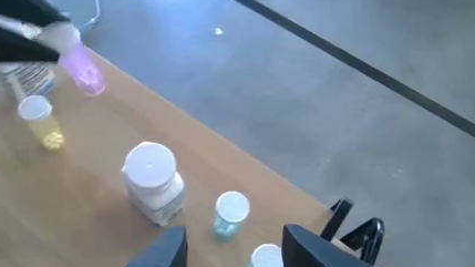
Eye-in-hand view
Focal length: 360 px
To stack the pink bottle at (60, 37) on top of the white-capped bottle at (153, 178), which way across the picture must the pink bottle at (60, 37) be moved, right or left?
right
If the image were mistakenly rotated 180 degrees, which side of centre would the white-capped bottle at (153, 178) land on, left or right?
right
